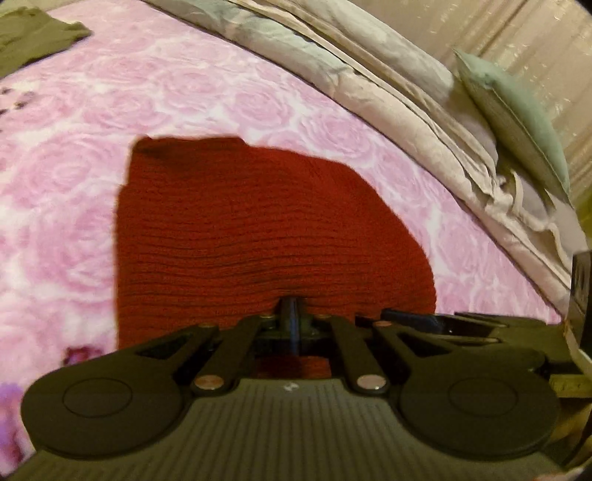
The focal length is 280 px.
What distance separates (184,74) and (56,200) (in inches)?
13.30

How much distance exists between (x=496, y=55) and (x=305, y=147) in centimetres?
146.7

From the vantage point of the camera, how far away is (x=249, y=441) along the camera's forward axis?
0.131 ft

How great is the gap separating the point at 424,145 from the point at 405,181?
0.090 meters

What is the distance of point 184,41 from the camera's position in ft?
1.632

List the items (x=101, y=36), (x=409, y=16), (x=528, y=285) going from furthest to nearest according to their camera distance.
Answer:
(x=409, y=16) → (x=528, y=285) → (x=101, y=36)

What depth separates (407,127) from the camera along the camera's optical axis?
1.622ft

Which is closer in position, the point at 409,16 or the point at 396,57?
the point at 396,57

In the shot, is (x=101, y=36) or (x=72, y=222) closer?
(x=72, y=222)

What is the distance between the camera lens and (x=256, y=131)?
0.423 metres

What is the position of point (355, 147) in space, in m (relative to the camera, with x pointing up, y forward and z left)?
(0.163, 0.494, -0.120)

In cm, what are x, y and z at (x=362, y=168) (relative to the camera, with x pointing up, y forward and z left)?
(11.9, 47.3, -12.6)

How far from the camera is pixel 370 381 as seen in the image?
60mm

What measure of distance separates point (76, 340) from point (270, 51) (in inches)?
23.21

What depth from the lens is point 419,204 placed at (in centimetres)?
48.6

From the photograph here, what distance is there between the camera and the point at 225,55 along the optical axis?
516mm

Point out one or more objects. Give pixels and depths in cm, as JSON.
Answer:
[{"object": "pink rose-print bed", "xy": [74, 207], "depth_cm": 23.5}]

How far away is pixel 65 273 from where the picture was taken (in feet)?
0.657
